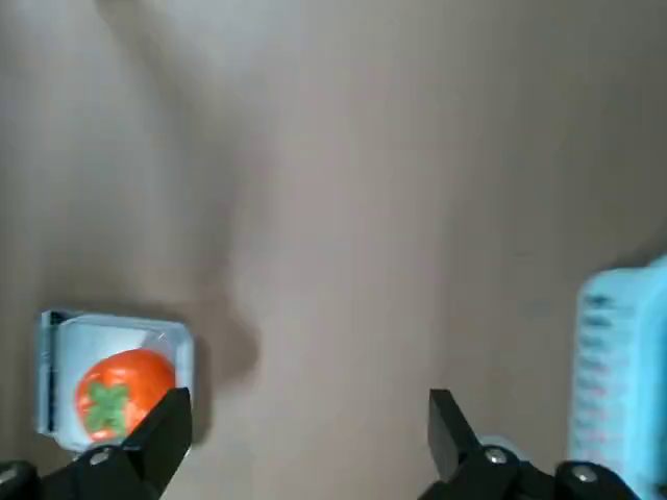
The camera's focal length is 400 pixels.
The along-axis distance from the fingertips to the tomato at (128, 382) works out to 7.0 in.
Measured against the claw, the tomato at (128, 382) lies left.
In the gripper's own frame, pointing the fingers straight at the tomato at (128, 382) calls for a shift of 6.6 in left and 3.1 in down.
